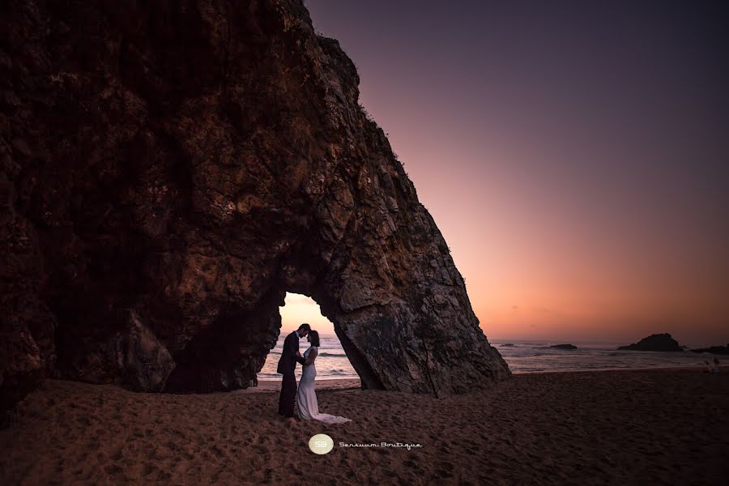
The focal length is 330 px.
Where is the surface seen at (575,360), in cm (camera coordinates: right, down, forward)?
(2554, 1426, 4022)

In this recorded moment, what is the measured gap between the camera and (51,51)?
7207 millimetres

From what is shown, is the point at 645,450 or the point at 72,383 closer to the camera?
the point at 645,450

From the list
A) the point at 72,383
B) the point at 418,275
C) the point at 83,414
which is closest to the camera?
the point at 83,414

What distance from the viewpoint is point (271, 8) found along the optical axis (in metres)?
10.3

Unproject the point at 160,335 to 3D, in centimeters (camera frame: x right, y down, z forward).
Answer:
(-686, 312, 1119)

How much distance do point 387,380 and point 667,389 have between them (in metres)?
10.8

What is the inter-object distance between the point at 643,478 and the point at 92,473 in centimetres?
873

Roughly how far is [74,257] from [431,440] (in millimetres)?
10247

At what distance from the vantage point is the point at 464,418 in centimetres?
960

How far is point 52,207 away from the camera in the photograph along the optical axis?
7773 millimetres

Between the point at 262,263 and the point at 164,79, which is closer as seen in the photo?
the point at 164,79

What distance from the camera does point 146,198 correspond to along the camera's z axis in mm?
10055

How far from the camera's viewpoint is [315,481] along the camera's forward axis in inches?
209

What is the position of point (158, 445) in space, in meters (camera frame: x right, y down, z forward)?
(-3.70, 3.63, 5.97)

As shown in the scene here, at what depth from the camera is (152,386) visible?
392 inches

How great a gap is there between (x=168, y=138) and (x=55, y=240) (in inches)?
160

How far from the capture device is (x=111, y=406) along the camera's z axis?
7.25 meters

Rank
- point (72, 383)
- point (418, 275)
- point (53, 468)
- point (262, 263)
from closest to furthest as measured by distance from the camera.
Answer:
point (53, 468), point (72, 383), point (262, 263), point (418, 275)

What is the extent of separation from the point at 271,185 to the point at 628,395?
15.0 m

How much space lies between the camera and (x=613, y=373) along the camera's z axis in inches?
739

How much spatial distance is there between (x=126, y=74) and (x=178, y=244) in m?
5.02

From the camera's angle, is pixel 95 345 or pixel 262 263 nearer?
pixel 95 345
